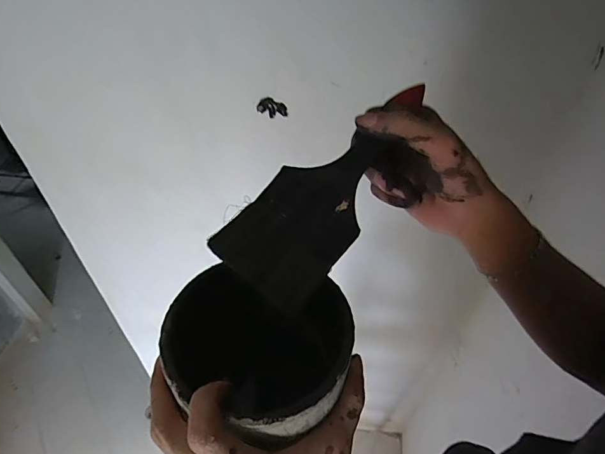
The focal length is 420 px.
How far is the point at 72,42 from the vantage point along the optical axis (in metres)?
1.05

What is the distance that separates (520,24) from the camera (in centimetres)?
99.8

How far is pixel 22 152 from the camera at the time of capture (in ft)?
4.32

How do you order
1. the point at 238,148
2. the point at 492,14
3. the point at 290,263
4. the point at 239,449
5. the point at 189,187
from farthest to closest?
the point at 189,187 > the point at 238,148 > the point at 492,14 > the point at 290,263 > the point at 239,449

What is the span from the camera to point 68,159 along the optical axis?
1327 mm

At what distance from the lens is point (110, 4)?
3.212 ft

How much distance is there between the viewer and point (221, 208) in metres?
1.40

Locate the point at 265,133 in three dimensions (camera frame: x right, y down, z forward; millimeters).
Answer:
(-99, -252, 1136)

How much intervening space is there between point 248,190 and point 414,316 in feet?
2.90

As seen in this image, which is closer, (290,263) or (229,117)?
(290,263)

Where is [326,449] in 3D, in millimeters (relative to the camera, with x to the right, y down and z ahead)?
(16, 144, 271)

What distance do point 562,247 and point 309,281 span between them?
44.90 inches

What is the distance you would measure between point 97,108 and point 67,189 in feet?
1.19

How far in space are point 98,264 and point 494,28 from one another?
1530 millimetres

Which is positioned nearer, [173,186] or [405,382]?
[173,186]

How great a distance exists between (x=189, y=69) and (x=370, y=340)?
151.5cm

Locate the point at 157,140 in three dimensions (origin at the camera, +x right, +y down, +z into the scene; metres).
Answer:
(-0.417, -0.250, 1.235)

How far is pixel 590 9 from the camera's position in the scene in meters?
0.87

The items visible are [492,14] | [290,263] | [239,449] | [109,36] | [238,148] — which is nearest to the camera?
[239,449]

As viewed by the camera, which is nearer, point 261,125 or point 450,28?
point 450,28

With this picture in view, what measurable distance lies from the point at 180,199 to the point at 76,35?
529mm

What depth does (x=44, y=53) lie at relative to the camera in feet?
3.52

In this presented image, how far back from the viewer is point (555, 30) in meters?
0.98
